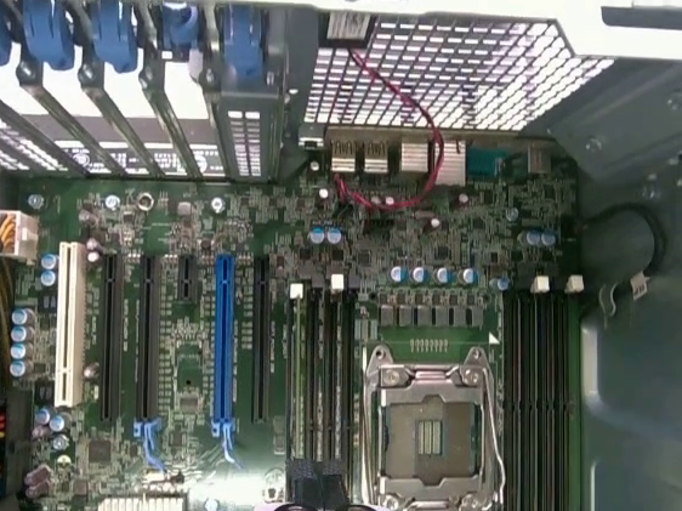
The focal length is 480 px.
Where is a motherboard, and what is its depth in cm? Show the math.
Pixel: (216, 334)
Opposite edges: (17, 377), (551, 357)
Size in the image = √((551 − 17)² + (377 − 357)²) = 534 px
Actual size ≈ 30.2 cm
Depth = focal length × actual size / size in the image = 480 × 30.2 / 534 = 27.1 cm
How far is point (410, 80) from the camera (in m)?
0.194
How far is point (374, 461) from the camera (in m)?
0.269
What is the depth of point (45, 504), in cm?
25.9
